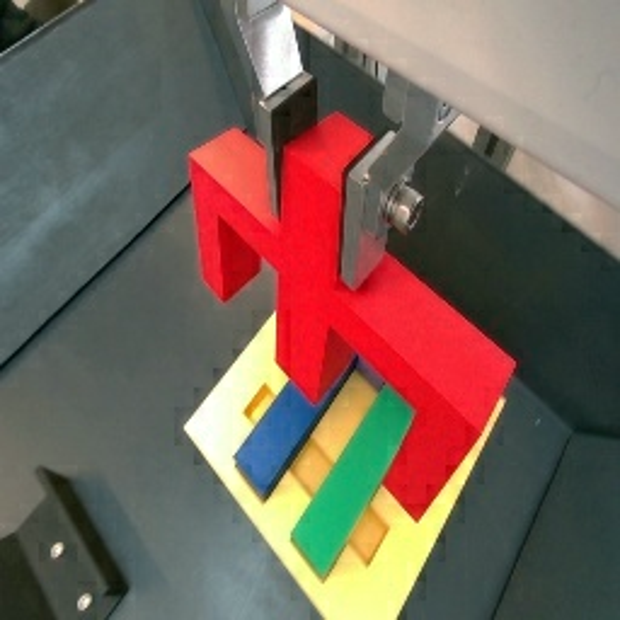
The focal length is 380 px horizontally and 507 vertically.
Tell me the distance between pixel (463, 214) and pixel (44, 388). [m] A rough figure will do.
0.51 meters
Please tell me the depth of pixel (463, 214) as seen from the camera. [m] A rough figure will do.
0.41 meters
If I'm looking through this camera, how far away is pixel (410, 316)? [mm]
143 millimeters
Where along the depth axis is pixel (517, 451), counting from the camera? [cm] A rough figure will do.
41 centimeters
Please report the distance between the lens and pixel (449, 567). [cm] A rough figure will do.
37 centimeters
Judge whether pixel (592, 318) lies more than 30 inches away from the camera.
No
